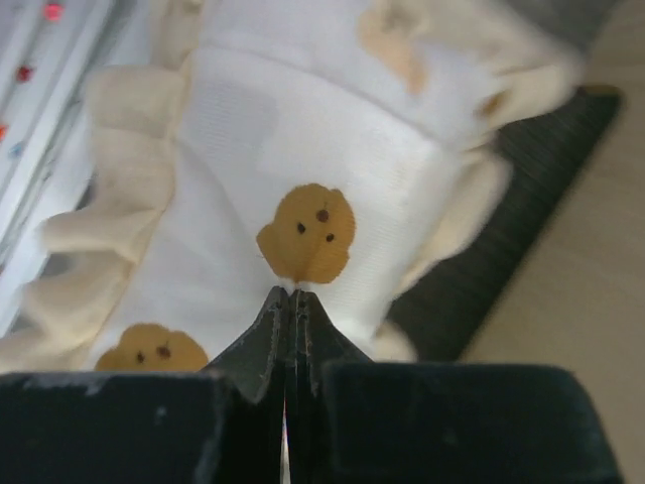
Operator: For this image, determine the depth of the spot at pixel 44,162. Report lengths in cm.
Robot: Approximately 24.2 cm.
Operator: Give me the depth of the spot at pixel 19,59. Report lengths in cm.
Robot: Close to 23.6 cm.
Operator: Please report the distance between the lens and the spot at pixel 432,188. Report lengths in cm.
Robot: Roughly 18.5 cm from the viewpoint.
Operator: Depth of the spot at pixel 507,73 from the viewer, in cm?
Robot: Roughly 19.2 cm.
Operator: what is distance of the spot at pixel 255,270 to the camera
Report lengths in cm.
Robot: Maybe 18.0 cm.
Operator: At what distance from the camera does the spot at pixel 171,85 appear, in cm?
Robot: Depth: 19.1 cm.
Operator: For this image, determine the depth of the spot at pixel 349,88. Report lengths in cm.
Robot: Looks like 17.5 cm.
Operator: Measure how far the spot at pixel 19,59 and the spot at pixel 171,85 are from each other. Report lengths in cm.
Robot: Best guess: 11.8 cm.
